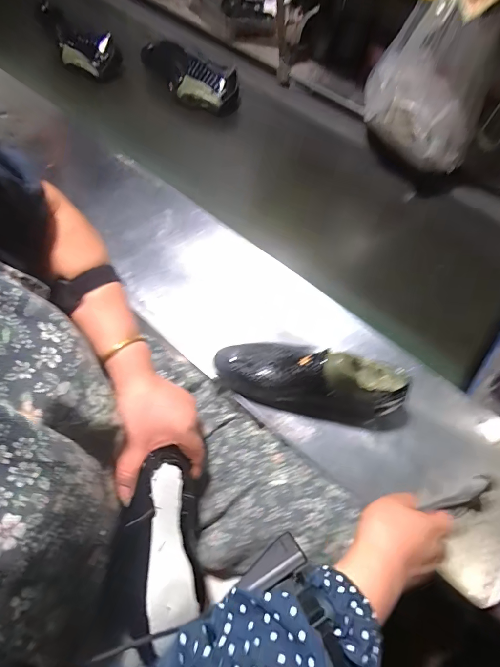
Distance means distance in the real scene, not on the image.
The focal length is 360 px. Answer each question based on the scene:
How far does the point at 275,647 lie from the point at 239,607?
0.040 m

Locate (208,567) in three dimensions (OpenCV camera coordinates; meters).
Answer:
(-0.051, 0.288, 0.438)

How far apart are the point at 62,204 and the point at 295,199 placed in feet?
1.968

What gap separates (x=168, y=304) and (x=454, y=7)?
1.929 ft

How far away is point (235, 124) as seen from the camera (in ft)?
2.965

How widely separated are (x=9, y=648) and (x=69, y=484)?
0.329 ft

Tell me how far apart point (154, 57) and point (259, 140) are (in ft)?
1.069

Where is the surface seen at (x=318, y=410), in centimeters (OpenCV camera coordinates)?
(9.7, 11.0, 50.4)

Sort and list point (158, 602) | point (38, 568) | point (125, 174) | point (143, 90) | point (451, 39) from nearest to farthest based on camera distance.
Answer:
point (38, 568) < point (158, 602) < point (451, 39) < point (125, 174) < point (143, 90)

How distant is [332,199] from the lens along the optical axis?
32.63 inches

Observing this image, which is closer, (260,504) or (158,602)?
(158,602)

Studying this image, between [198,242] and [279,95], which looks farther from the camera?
[279,95]

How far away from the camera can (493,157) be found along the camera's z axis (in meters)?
0.786

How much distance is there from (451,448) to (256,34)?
1.039 metres

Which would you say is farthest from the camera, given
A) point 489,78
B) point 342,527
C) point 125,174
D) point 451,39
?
point 489,78

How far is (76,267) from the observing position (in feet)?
1.257

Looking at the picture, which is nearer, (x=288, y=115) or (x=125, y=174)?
(x=125, y=174)

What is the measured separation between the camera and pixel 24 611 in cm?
23.7

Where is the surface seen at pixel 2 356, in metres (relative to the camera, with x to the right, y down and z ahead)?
(-0.171, 0.016, 0.246)

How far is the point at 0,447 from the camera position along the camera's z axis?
0.221 m

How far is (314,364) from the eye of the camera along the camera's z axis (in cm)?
46.0

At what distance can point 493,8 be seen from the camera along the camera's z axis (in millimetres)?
484

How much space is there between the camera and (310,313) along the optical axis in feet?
1.916
